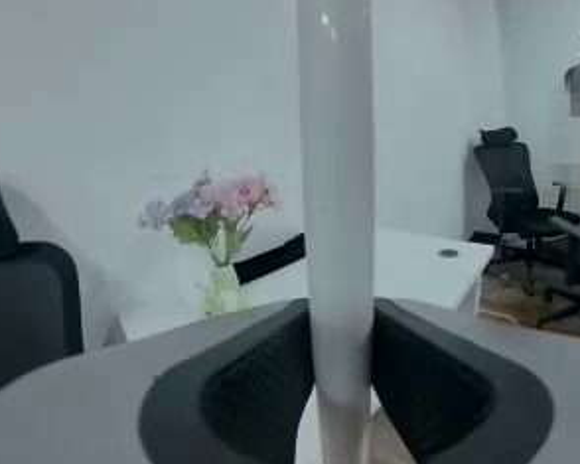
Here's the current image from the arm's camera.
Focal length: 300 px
- depth at the upright broom handle near (x=330, y=44): 6.8 cm
- the spot at pixel (x=523, y=26) range from camera: 148.1 cm
- estimated depth of the spot at pixel (x=133, y=109): 63.2 cm
- more remote of the spot at pixel (x=279, y=269) and the spot at pixel (x=405, y=68): The spot at pixel (x=405, y=68)
- 3D distance between the upright broom handle near (x=330, y=44) and the spot at pixel (x=133, y=109): 71.7 cm
